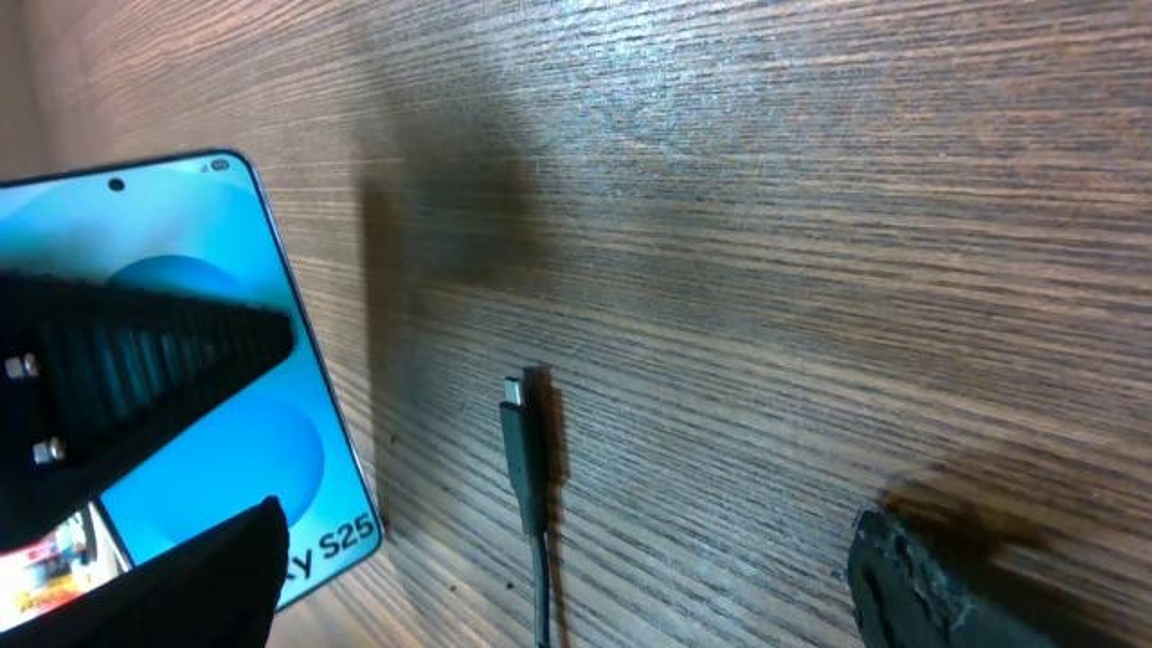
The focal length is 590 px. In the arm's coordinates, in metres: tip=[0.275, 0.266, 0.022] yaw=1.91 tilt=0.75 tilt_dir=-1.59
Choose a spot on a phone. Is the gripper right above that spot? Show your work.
Phone: pixel (153, 224)
Going straight down, the gripper lands at: (680, 468)
Error right in the picture ≈ -0.132 m
Error up in the picture ≈ 0.049 m
Picture right, in the arm's axes = (cos(yaw), sin(yaw)) = (cos(1.91), sin(1.91)) = (-0.333, 0.943)
Picture up, in the arm's axes = (-sin(yaw), cos(yaw)) = (-0.943, -0.333)
Move = error right × picture right + error up × picture up = -0.132 × (-0.333, 0.943) + 0.049 × (-0.943, -0.333) = (-0.002, -0.141) m
Target = tip + move = (0.275, 0.266) + (-0.002, -0.141) = (0.273, 0.125) m
Distance to move = √((-0.002)² + (-0.141)²) = 0.141 m
Lined up (within 0.02 m)? 0.141 ≥ 0.02, so no
